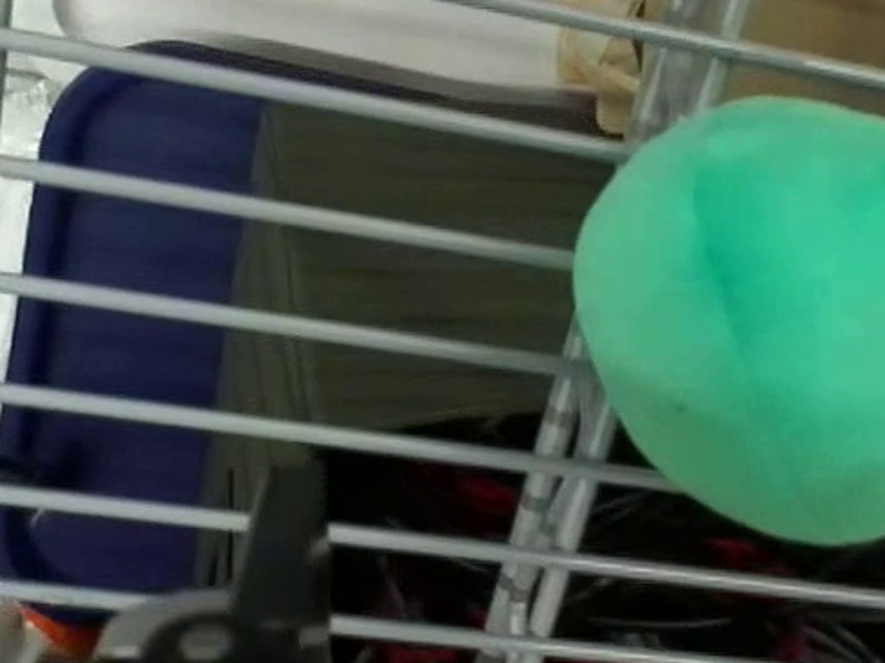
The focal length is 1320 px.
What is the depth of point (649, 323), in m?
0.182
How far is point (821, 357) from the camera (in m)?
0.170
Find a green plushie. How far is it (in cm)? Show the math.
Pixel: (806, 303)
Endpoints: (731, 517), (865, 115)
Size in pixels = sqrt((865 - 731)^2 + (517 - 115)^2) = 424 px
Actual size: about 5.9 cm
Depth = focal length * actual size / size in pixels = 1320 * 5.9 / 424 = 18.4 cm
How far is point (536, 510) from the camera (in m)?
0.271
